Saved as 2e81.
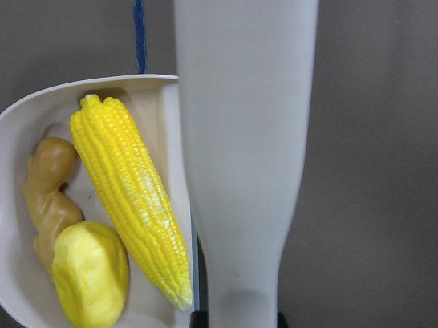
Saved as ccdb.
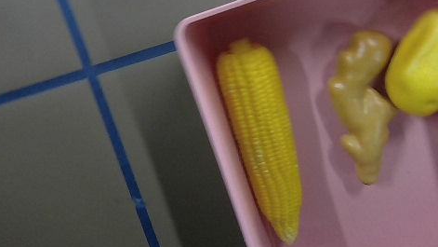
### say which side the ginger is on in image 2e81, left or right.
Left

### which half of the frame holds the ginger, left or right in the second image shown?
Right

